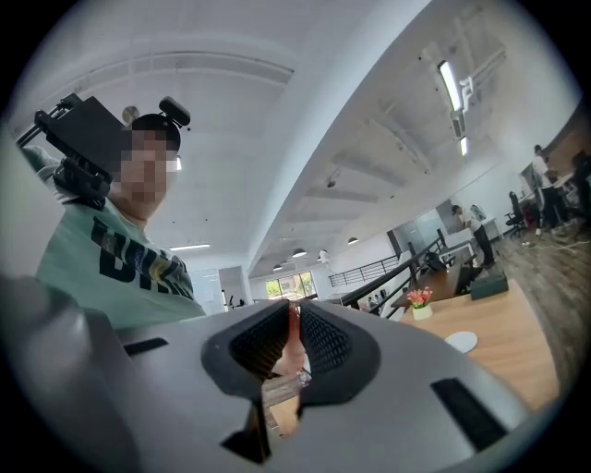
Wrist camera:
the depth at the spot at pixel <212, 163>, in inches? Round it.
94 inches
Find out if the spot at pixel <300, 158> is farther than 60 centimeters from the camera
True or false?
True
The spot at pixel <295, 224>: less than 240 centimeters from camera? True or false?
False
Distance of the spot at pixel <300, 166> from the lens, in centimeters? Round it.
123 centimeters
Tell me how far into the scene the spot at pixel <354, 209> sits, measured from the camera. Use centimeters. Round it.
624 centimeters
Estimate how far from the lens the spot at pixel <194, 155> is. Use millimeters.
2060 millimeters
